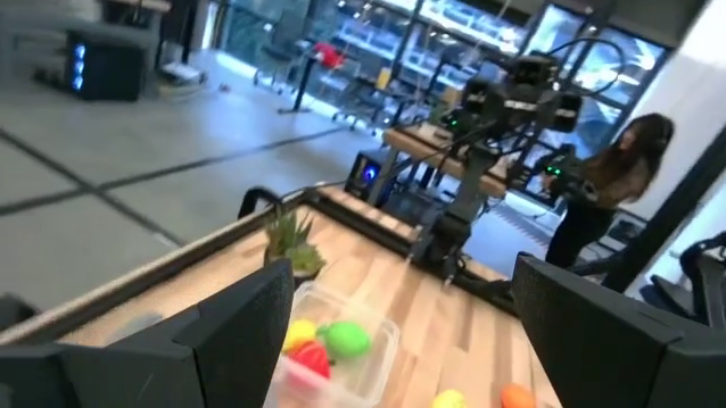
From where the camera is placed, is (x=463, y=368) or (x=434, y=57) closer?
(x=463, y=368)

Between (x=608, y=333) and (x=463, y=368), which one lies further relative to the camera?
(x=463, y=368)

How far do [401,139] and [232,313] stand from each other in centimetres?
222.3

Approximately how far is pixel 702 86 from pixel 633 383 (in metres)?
5.389

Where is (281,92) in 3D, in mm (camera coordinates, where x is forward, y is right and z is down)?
(5118, -1122, -1540)

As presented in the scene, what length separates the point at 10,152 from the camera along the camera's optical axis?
2090 millimetres

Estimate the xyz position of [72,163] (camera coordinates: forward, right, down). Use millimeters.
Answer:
(2217, -1749, -246)

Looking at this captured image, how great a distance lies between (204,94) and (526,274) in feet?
15.621

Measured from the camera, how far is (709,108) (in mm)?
3887

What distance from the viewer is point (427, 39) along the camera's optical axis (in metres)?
4.437

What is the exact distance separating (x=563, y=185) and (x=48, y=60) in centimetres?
418.1

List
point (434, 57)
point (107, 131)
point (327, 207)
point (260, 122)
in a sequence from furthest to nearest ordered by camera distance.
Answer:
point (434, 57), point (260, 122), point (107, 131), point (327, 207)

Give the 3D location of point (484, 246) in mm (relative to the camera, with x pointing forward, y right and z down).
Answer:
(3371, 1115, 388)

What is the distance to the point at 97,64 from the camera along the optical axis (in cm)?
291.9

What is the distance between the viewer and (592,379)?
7.2 cm

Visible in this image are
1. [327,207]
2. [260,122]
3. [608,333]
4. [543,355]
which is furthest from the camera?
[260,122]

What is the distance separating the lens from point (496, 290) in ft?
2.911

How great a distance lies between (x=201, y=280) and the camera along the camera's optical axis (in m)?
0.602

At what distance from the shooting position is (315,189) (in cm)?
103.7

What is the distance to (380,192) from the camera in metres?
2.744

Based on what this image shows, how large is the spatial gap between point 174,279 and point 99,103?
327.3 cm

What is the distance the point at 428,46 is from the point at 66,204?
3.951m

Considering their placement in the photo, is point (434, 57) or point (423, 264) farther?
point (434, 57)
